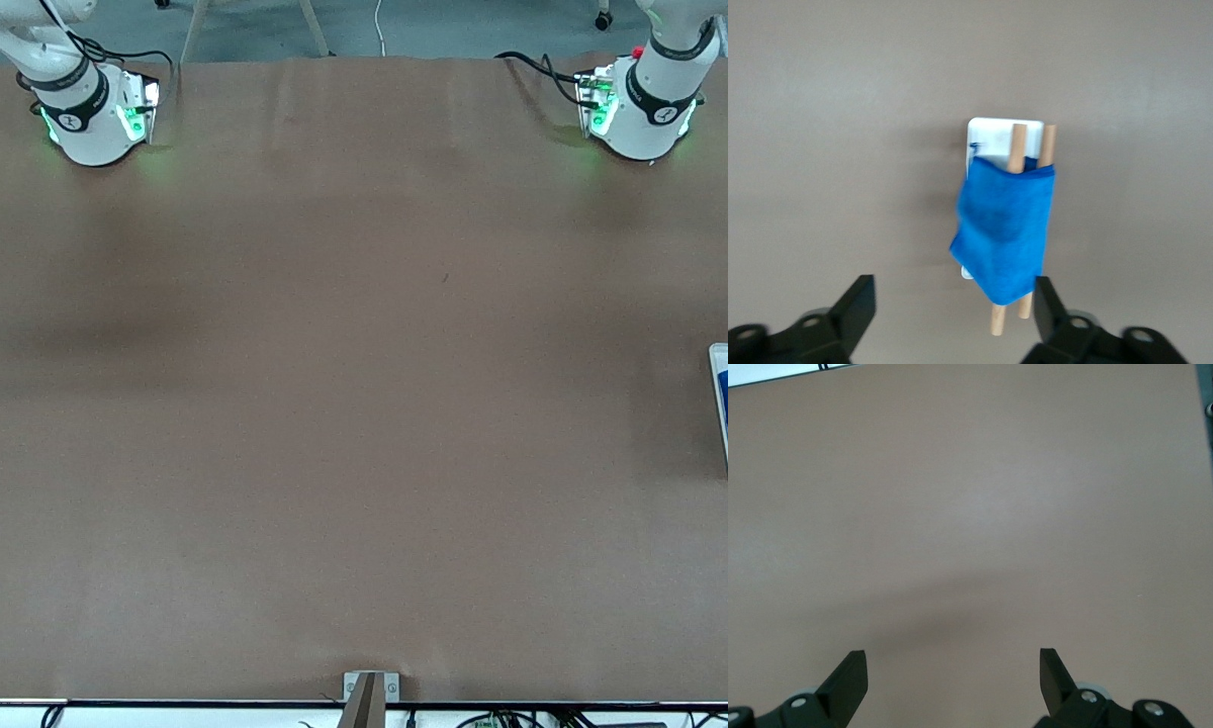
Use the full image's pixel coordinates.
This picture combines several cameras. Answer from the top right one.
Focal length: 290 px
Operator: Need the left-right offset of the rods at column 1016, row 148 wrt the fingertips. (in millimetres)
Robot: right: 55 mm
Operator: if the hand moves 60 mm straight ahead, does it still fall short of the towel at column 1005, row 232
Return a boolean.
Robot: true
Operator: how far do I still have to push forward to be even with the rods at column 1016, row 148
(in millimetres)
Robot: 145 mm
Operator: What's the horizontal offset of the towel at column 1005, row 232 from the tool tip in this view in millimetres?
Robot: right: 43 mm
Operator: Is moving up or moving down in the wrist cam view what aims the gripper at the rods at column 1016, row 148?
Robot: up
